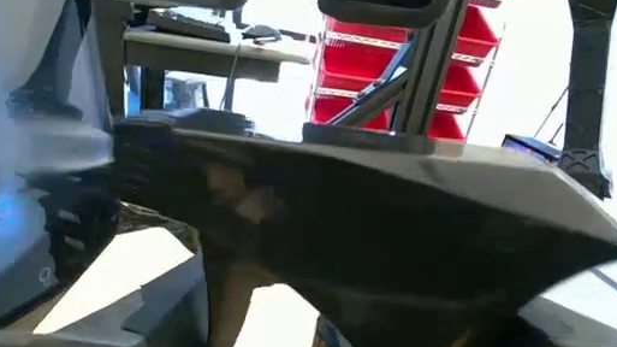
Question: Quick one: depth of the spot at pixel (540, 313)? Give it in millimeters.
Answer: 67 millimeters

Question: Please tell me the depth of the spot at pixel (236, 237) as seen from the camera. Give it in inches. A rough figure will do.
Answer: 3 inches

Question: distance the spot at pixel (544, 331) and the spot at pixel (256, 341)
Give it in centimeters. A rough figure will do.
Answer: 34 centimeters

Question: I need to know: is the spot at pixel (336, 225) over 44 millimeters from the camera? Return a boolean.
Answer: true

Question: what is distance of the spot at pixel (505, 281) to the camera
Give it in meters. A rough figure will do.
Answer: 0.06 meters

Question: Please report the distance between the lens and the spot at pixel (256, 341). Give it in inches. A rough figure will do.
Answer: 14 inches

